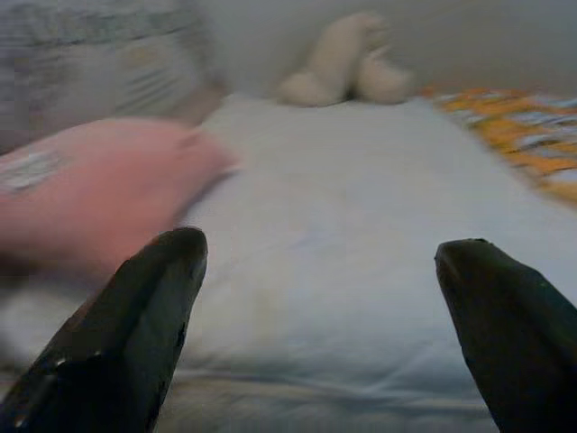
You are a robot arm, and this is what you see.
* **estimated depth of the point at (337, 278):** 46.0 centimetres
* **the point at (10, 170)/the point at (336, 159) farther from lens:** The point at (336, 159)
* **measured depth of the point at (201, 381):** 41.3 centimetres
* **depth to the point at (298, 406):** 41.8 centimetres
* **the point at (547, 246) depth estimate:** 50.0 centimetres
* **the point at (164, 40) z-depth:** 103.2 centimetres
